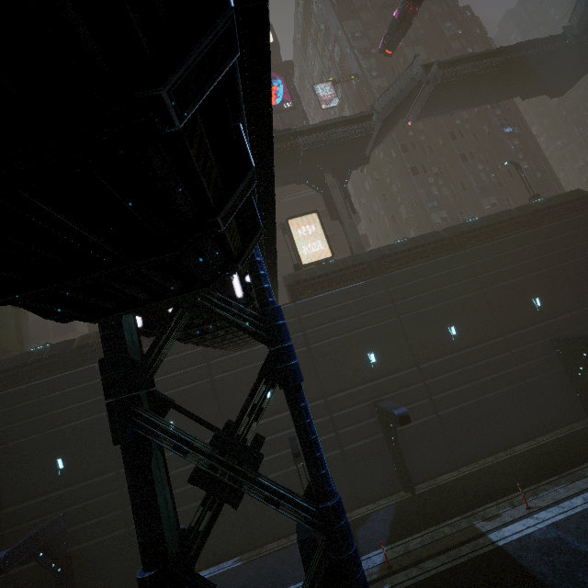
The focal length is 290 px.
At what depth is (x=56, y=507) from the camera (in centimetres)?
1536

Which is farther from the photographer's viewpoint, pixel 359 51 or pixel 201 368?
pixel 359 51

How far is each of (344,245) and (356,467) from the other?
20.6 m

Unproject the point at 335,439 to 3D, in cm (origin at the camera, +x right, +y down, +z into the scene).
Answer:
(237, 827, 1669)

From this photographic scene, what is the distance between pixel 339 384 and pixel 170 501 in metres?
13.8

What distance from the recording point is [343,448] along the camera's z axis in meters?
16.8

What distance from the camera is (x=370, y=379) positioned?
17703 mm

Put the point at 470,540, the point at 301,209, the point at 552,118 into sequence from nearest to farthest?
the point at 470,540, the point at 301,209, the point at 552,118

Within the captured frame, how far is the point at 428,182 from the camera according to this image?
105 feet

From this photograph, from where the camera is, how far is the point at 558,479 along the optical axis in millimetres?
13312

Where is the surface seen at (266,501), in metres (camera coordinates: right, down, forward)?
(-0.39, 3.00, 4.26)

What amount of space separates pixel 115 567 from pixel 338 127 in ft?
99.2

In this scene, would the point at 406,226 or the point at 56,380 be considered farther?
the point at 406,226

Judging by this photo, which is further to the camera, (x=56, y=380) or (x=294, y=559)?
(x=56, y=380)

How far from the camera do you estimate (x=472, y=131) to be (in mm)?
35500

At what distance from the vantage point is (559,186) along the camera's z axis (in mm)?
34344

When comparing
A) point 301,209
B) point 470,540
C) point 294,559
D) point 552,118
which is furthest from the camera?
point 552,118

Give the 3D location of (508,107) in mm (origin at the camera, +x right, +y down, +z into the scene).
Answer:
(26770, -23216, 36688)

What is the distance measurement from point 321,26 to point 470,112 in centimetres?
2403

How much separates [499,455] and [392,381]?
7083mm

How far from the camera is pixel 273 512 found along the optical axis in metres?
15.9

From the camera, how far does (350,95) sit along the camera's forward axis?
125ft

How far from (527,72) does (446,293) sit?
24.0 meters
